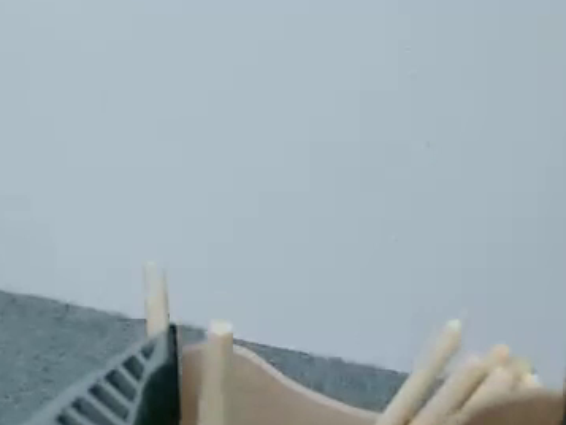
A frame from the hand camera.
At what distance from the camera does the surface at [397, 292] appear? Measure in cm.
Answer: 54.5 cm
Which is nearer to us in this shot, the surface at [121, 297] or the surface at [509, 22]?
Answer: the surface at [509, 22]
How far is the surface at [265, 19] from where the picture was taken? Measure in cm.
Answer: 49.4 cm
